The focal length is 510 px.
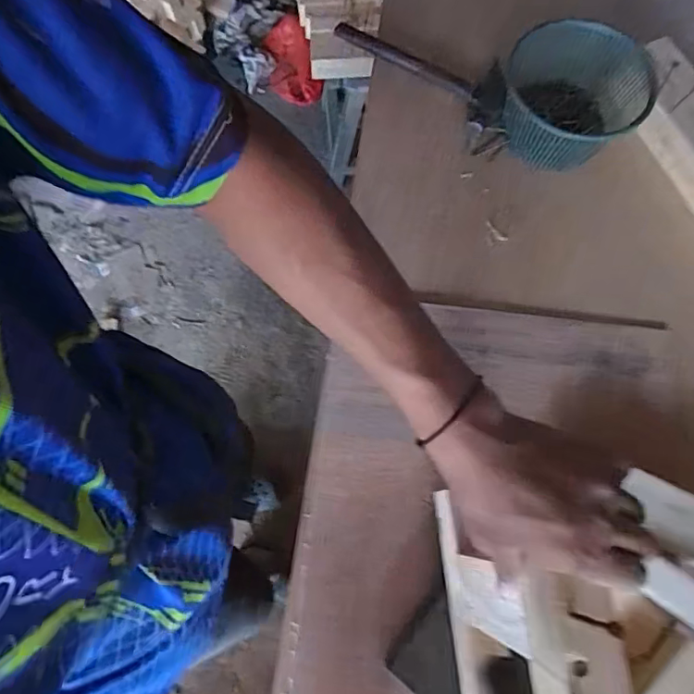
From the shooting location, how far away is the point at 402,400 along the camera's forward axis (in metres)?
0.32

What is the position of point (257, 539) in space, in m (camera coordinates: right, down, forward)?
(-0.232, 0.496, 1.336)

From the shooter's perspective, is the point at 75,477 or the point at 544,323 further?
the point at 544,323

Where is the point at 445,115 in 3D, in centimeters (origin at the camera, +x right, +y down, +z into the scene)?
(15.1, -35.7, 78.9)

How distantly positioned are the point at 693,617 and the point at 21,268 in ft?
2.22

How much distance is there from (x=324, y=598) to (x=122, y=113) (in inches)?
20.97

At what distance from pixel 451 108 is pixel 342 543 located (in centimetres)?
64.3

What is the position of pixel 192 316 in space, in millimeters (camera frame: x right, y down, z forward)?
(-469, -91, 1534)

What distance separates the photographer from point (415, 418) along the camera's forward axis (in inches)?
12.57

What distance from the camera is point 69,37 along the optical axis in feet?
0.69

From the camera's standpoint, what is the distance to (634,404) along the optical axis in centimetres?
66.0

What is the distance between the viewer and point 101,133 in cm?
23.5

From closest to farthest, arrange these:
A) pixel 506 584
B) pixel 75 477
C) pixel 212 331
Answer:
pixel 75 477, pixel 506 584, pixel 212 331

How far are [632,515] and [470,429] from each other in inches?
4.72

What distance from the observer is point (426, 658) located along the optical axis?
0.53 meters

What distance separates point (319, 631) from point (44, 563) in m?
0.40

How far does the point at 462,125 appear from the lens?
2.528 ft

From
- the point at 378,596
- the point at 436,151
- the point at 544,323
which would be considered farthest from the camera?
the point at 436,151

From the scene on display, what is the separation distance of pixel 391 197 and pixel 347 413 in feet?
1.22

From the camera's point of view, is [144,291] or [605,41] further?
[144,291]

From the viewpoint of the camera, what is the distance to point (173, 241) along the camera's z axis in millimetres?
1604

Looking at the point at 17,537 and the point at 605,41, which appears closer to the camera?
the point at 17,537

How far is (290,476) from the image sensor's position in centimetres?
138.7
